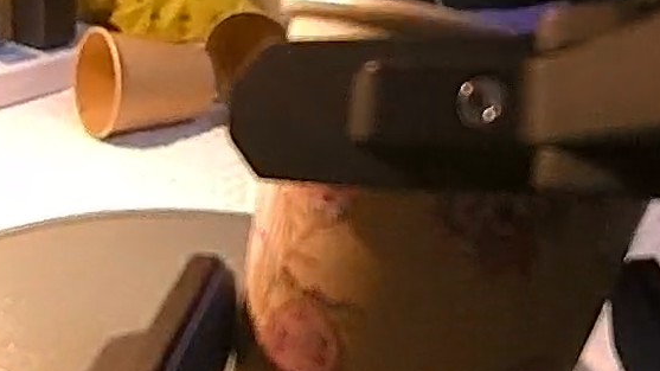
Input: How wide does the brown paper cup @ 129,80 measure?
Output: 57 mm.
Input: Estimate the distance that separates the brown paper cup @ 129,80 and the flowered cup @ 412,337.
Output: 366 mm.
